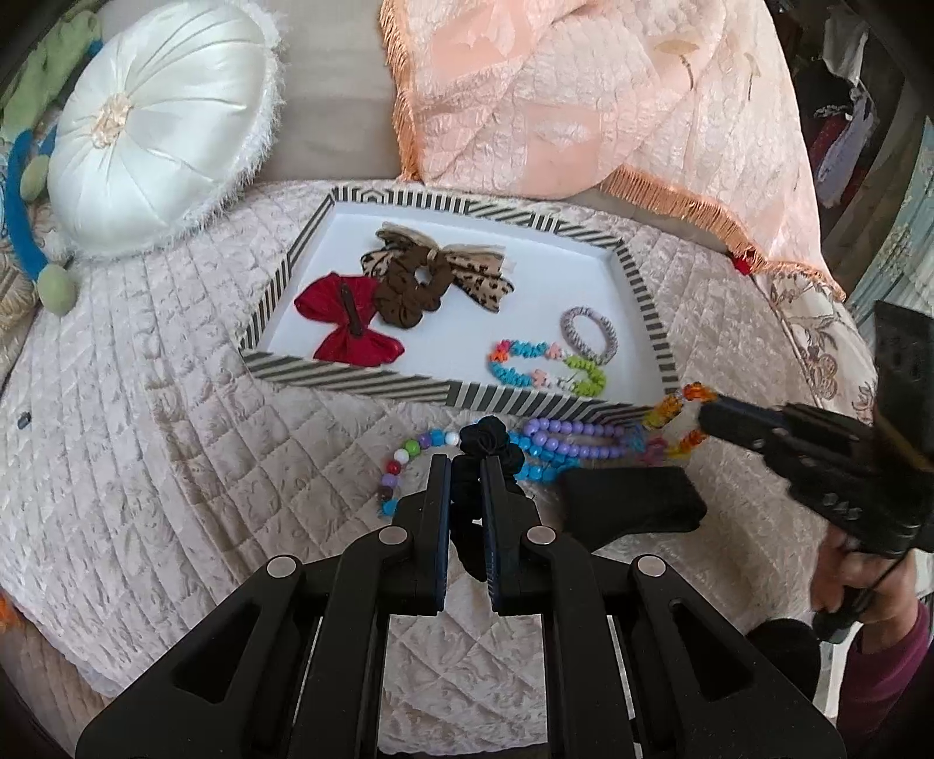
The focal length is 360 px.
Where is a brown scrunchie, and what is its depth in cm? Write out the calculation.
Pixel: (400, 299)
Edges: (386, 274), (440, 301)
Span in the image = sqrt((440 - 386)^2 + (301 - 274)^2) = 60 px
True span ≈ 4.9 cm
Depth = focal length * true span / span in the image = 360 * 4.9 / 60 = 29.4 cm
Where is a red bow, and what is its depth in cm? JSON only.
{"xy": [335, 299], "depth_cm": 26.6}
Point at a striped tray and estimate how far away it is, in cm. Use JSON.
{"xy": [565, 264], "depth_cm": 36.7}
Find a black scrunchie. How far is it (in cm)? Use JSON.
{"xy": [484, 438], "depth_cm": 14.6}
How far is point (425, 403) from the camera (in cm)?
25.0
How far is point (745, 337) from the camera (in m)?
0.382
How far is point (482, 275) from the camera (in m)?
0.298
